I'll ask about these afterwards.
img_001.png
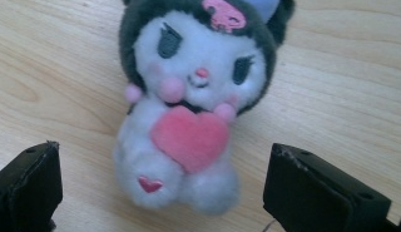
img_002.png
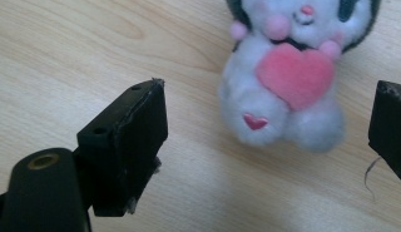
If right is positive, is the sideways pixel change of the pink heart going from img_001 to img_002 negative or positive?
positive
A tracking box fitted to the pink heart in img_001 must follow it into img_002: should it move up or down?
up
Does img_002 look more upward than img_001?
no
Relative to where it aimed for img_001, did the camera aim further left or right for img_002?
left
